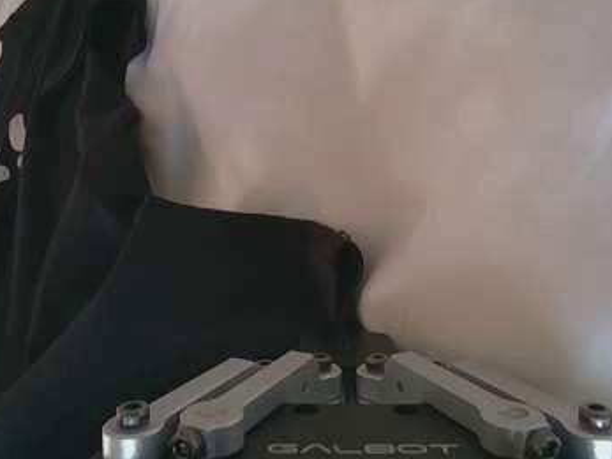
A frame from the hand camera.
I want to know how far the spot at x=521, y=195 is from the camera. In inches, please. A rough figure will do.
That's 6 inches.

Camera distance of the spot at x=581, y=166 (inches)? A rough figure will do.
I'd estimate 6 inches.

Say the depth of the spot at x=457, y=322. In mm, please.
Somewhere near 169 millimeters.

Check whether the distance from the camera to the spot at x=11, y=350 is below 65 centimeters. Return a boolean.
True

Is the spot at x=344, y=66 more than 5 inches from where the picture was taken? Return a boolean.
True

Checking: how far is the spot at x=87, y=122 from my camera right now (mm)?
Looks like 377 millimeters.

